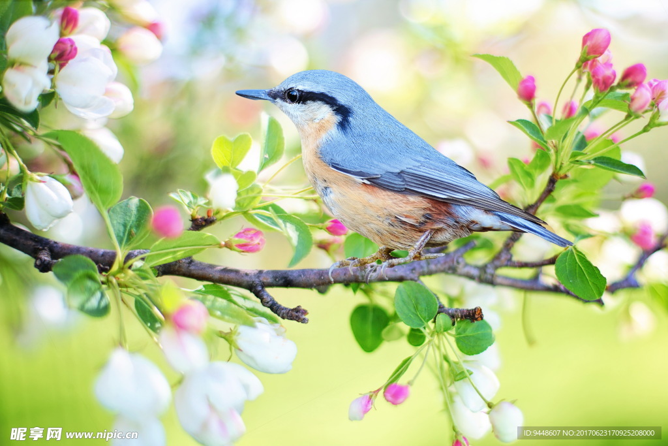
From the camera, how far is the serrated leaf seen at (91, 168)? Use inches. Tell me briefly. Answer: Roughly 8.8 in from the viewpoint.
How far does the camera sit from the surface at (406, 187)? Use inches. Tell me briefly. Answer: That's 12.3 in.
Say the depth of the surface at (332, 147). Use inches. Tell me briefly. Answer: Somewhere near 12.8 in.
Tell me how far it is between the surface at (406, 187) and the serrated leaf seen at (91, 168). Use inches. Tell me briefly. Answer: Straight line: 5.4 in.
